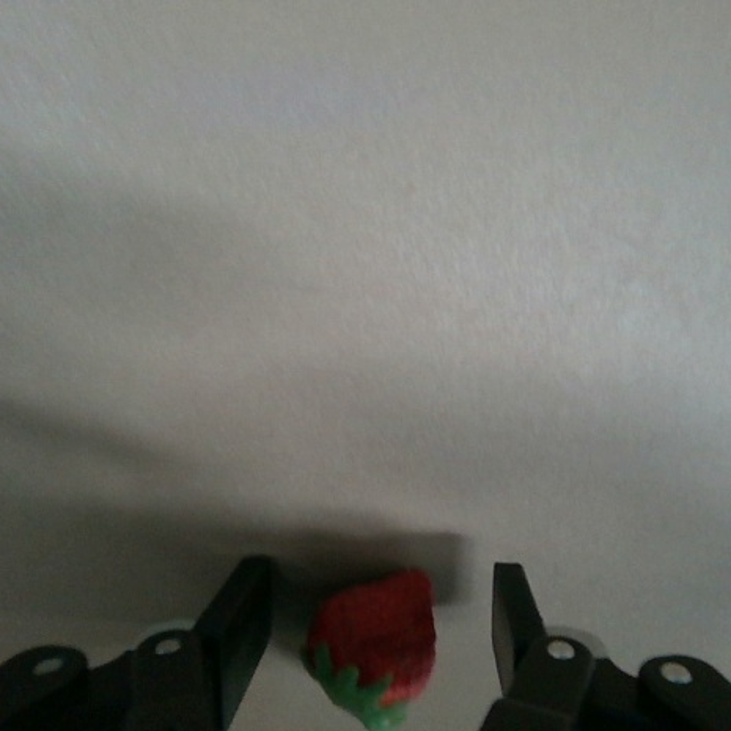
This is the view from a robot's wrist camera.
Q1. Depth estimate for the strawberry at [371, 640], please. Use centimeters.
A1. 13.9

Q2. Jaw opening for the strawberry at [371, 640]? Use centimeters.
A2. 3.0

